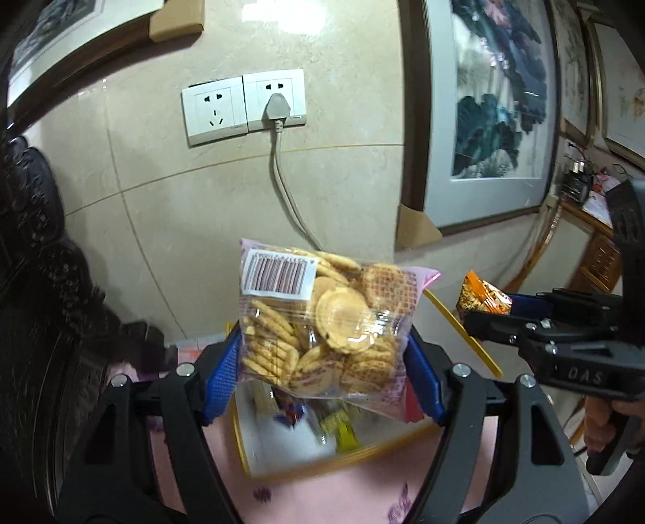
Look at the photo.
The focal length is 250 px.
Operator: What's the 3D distance the point at (182, 220) to the point at (421, 65)?
A. 45.9 centimeters
B. 29.8 centimeters
Robot: A
Operator: Please determine whether the point at (455, 131) is closer to the camera than the point at (421, 65).
A. No
B. Yes
Robot: A
Operator: For this image, determine the depth of the point at (153, 213).
A. 66.0 centimeters
B. 31.8 centimeters
C. 136.9 centimeters
Robot: B
